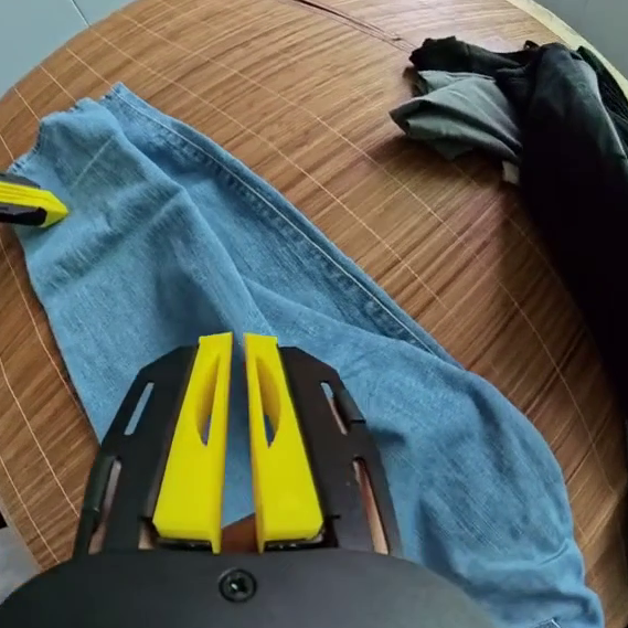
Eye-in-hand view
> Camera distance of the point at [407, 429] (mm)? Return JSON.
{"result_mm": 246}
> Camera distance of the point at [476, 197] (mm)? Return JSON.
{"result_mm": 341}
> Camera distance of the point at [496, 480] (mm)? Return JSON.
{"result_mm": 237}
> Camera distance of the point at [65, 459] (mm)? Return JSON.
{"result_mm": 241}
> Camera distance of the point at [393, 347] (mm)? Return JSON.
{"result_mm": 279}
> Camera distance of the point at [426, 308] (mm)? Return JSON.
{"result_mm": 307}
